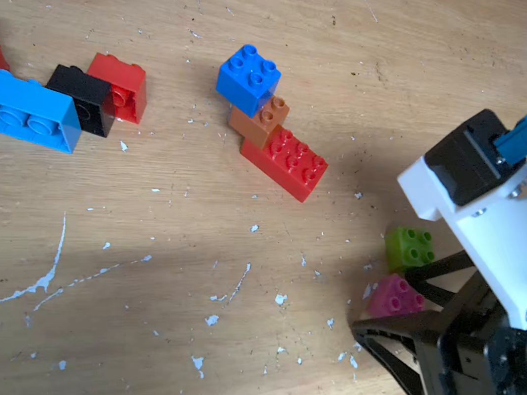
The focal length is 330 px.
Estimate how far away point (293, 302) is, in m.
0.24
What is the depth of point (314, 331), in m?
0.24
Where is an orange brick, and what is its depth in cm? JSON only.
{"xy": [260, 119], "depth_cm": 23.5}
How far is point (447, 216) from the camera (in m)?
0.15
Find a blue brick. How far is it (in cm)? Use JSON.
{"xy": [247, 76], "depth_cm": 22.1}
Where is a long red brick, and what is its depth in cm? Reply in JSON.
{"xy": [284, 164], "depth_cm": 25.6}
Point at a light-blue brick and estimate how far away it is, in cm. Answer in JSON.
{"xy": [8, 106], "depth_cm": 18.9}
